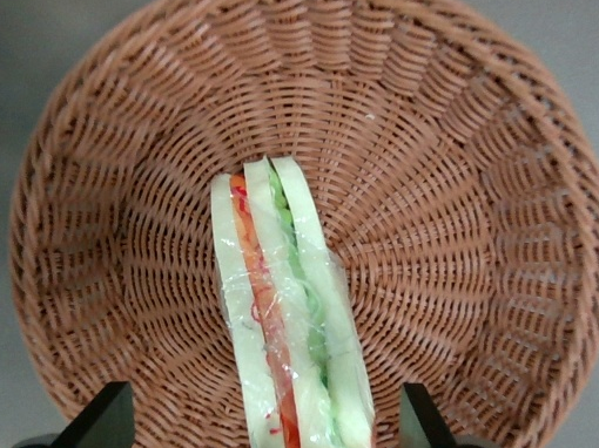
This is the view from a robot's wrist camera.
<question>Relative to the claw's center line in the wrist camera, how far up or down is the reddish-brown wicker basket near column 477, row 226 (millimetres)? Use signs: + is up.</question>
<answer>+47</answer>
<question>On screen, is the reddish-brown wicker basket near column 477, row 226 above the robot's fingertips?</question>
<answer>yes</answer>
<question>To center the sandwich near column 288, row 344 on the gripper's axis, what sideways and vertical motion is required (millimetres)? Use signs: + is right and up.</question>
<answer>(+6, +11)</answer>
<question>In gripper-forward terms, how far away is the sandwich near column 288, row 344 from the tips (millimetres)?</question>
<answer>16</answer>
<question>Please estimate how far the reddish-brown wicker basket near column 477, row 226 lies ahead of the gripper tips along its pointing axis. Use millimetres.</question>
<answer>92</answer>
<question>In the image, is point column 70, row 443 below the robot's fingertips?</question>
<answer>yes</answer>
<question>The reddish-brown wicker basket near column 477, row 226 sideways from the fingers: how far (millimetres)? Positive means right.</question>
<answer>+107</answer>
